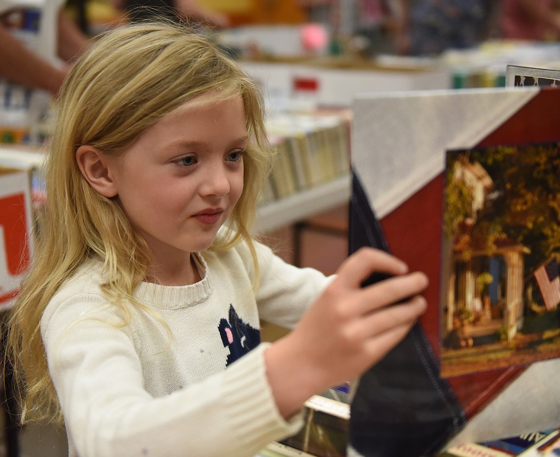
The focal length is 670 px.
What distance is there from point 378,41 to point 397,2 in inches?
22.8

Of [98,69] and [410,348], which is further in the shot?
[98,69]

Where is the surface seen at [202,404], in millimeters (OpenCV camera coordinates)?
(-75, 169, 641)

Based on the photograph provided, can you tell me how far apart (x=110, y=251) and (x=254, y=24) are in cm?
613

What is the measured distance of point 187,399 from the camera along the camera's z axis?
0.65 meters

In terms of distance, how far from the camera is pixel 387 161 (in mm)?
652

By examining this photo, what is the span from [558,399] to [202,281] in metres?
0.51

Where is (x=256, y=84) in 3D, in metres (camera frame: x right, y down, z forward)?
(-0.04, -0.22, 1.01)

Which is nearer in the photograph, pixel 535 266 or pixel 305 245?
pixel 535 266

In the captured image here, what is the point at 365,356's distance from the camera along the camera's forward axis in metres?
0.63

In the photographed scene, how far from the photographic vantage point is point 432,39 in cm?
506

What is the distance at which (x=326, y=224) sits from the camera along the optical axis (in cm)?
336

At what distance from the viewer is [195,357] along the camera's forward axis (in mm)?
936

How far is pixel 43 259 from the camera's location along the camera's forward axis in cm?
97

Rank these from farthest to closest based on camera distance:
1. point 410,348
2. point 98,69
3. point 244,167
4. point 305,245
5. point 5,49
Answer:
1. point 305,245
2. point 5,49
3. point 244,167
4. point 98,69
5. point 410,348

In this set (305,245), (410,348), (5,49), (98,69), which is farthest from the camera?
(305,245)

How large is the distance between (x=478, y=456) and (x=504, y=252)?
248mm

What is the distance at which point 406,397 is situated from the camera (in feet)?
2.29

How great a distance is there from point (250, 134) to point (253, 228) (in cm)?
36

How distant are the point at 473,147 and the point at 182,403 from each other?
1.27 feet

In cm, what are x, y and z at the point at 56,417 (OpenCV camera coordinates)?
(-36, 30, 107)

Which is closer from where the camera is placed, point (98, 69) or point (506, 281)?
point (506, 281)

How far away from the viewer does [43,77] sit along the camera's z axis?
7.09 feet
